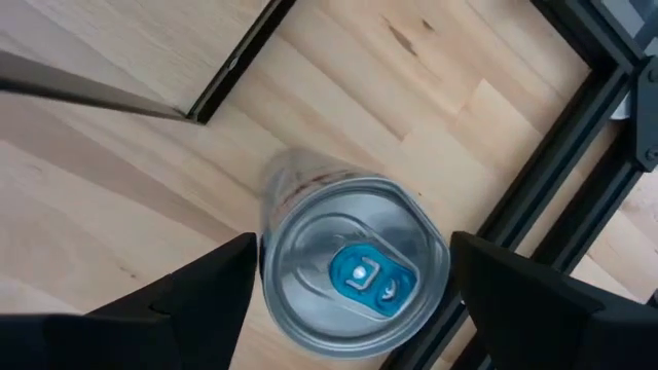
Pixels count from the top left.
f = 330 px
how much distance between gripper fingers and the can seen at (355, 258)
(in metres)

0.025

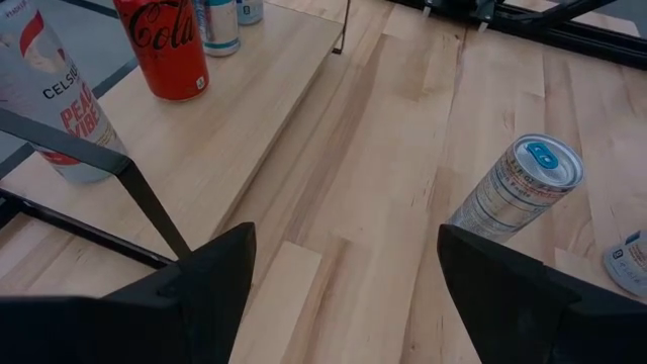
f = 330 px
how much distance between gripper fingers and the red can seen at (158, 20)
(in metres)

0.287

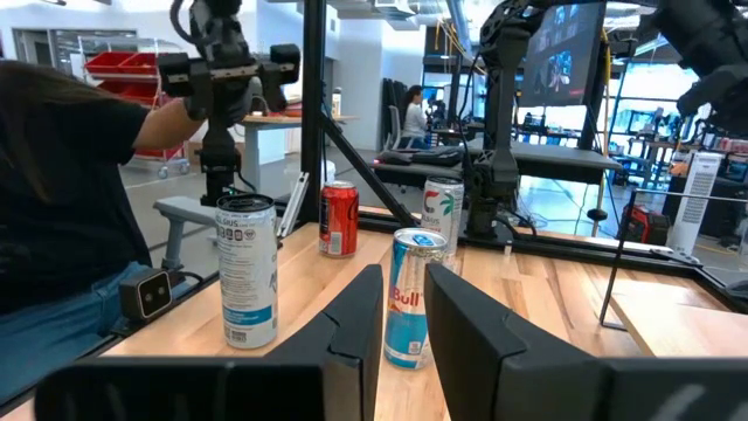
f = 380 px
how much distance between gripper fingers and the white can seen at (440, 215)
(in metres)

0.441

